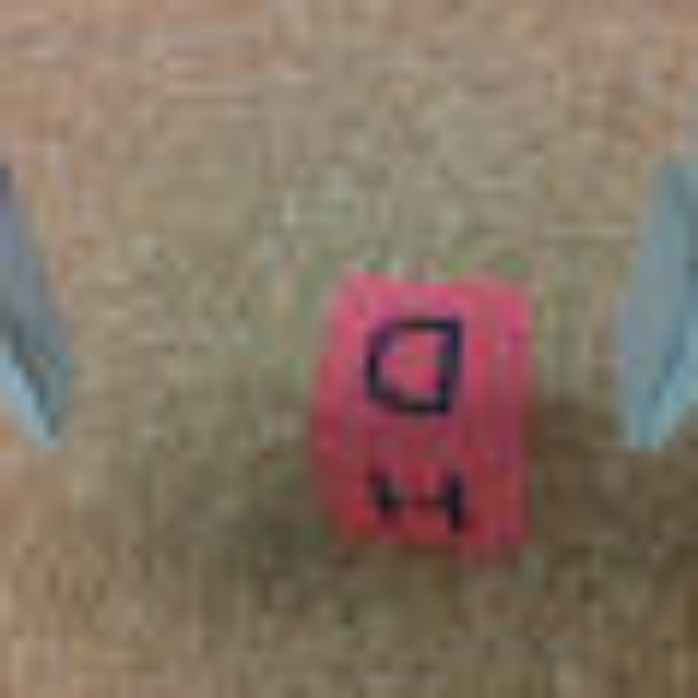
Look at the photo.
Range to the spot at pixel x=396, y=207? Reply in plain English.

It's about 28cm away.

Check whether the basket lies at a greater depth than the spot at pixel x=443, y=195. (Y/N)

I can't tell, because I don't see any basket.

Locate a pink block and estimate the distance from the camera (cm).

x=419, y=419, 21cm

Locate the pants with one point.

I'd need a view that shows the pants, and this one doesn't.

